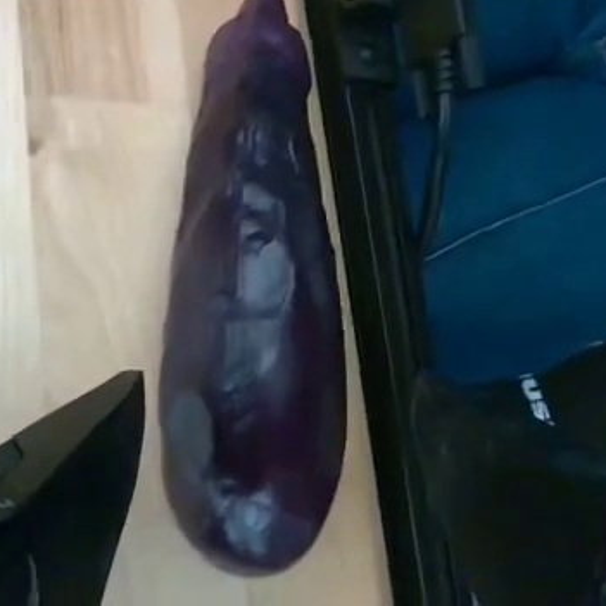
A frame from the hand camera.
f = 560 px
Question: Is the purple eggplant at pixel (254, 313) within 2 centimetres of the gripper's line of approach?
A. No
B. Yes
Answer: B. Yes

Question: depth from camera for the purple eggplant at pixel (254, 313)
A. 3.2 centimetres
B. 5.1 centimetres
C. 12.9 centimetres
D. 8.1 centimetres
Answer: C. 12.9 centimetres

